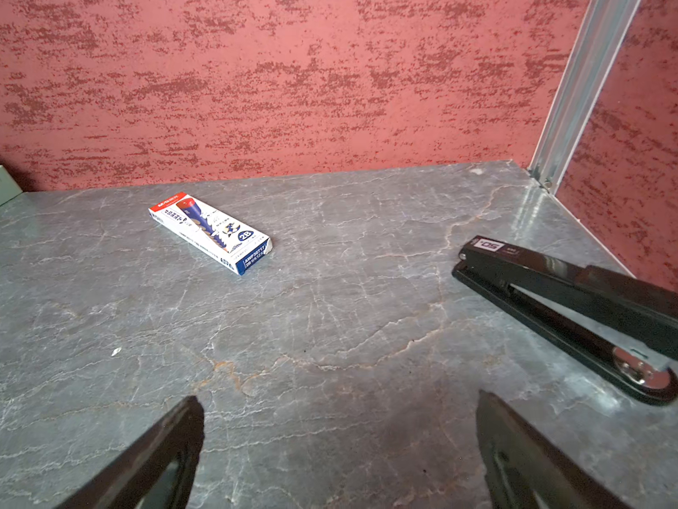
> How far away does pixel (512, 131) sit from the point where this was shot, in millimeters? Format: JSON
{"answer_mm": 419}
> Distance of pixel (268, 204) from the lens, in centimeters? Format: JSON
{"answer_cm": 38.2}
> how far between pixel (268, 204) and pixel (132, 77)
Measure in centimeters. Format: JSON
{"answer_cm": 24.9}
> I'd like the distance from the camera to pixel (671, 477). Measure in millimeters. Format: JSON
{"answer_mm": 159}
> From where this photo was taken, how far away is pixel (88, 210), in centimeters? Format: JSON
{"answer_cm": 40.3}
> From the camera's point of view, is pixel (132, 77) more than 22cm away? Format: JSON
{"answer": true}
